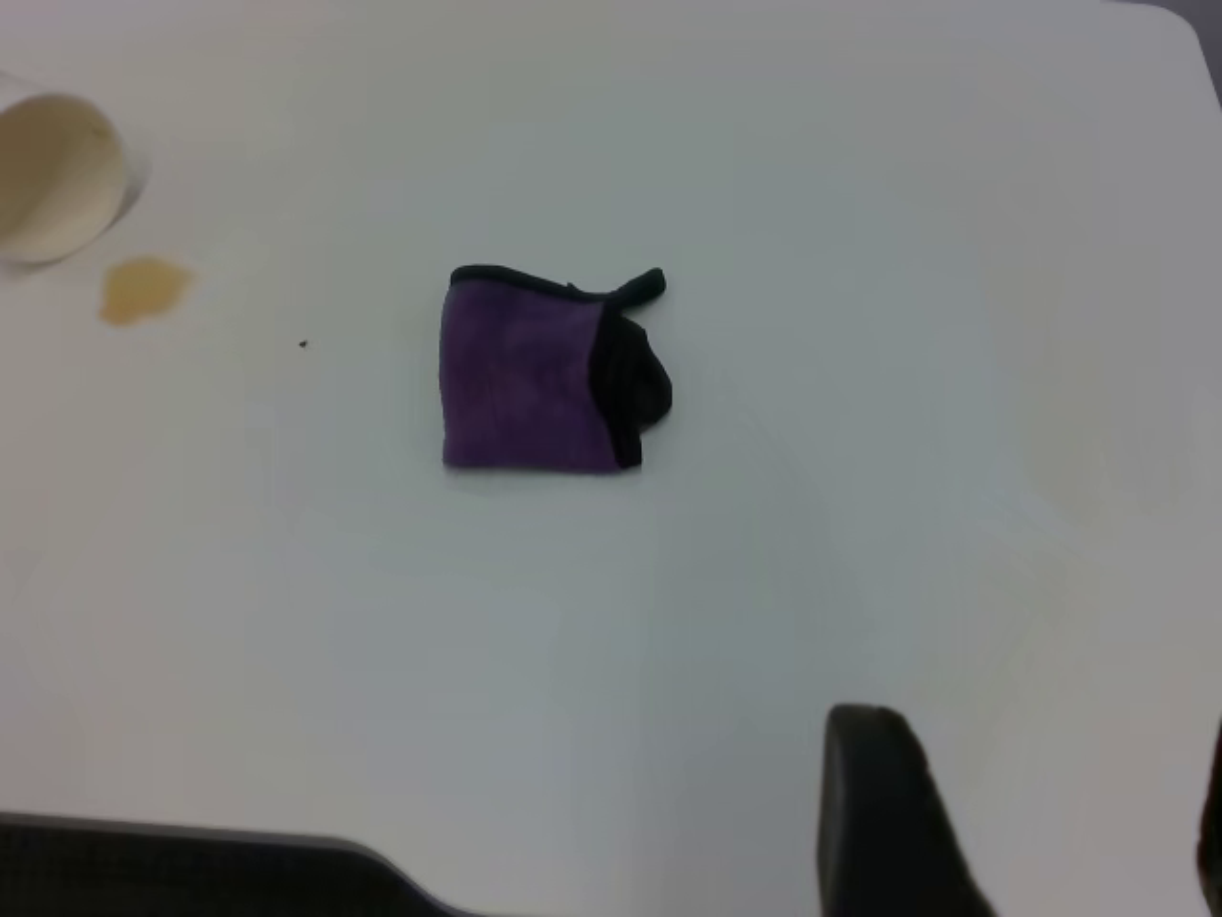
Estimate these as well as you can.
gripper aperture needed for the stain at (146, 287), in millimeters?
45
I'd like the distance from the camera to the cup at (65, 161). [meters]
0.621
